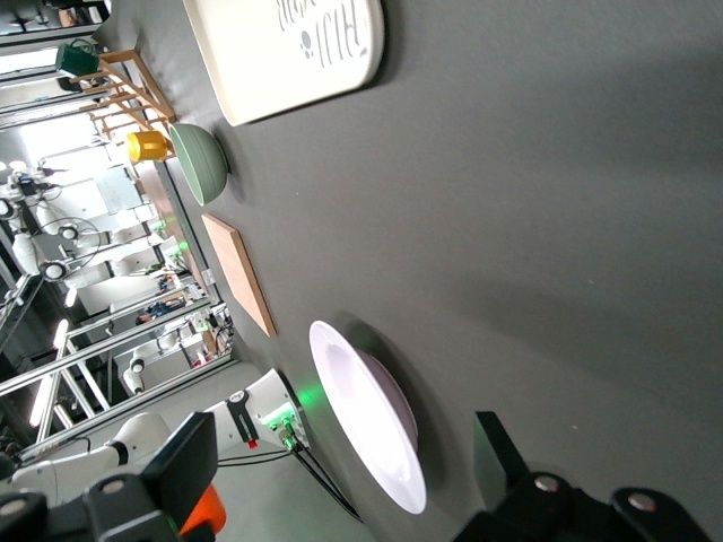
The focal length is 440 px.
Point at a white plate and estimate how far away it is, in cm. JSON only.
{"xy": [369, 405], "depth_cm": 50.5}
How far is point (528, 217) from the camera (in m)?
0.20
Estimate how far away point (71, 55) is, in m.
1.03
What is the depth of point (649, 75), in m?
0.14
